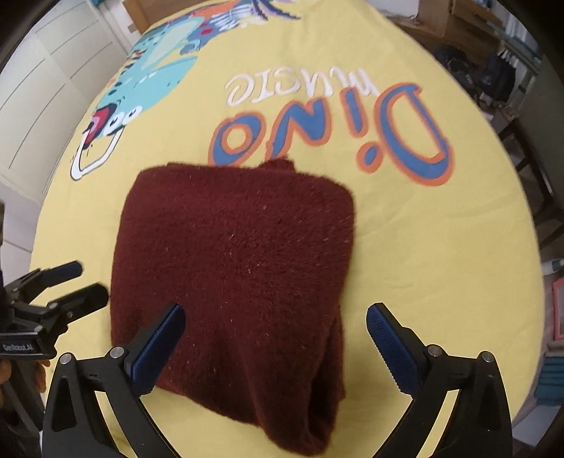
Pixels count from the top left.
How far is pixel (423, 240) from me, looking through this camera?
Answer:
19.9 centimeters
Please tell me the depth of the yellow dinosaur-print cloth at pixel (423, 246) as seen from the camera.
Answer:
19.7 centimeters
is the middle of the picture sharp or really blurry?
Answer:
fairly sharp
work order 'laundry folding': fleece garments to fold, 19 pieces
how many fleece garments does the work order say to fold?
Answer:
the work order says to fold 19 pieces.
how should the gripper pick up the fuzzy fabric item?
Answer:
pinch a raised fold or edge of it gently and lift slowly so it doesn't drag the cloth underneath.
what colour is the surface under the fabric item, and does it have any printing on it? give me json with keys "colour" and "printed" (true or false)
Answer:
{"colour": "yellow", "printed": true}
